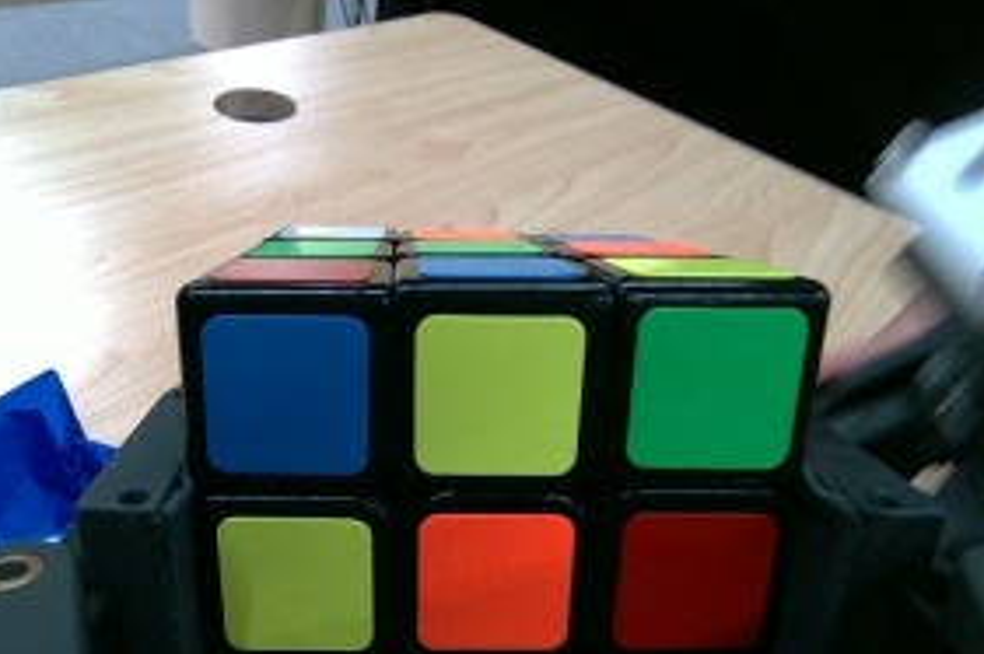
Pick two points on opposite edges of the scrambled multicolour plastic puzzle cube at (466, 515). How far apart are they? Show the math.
Actual size ~ 5.6 cm
Endpoints: (197, 511), (785, 521)
Size in pixels = sqrt((785 - 197)**2 + (521 - 511)**2) = 588 px
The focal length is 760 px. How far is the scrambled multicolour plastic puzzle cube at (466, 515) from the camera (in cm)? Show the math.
Distance from the camera = focal length * actual size / size in pixels = 760 * 5.6 / 588 = 7.2 cm
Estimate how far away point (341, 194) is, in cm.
39.0
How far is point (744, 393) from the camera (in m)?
0.07
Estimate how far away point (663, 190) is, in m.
0.43
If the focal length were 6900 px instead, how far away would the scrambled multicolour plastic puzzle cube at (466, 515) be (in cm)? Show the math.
Distance from the camera = focal length * actual size / size in pixels = 6900 * 5.6 / 588 = 65.7 cm
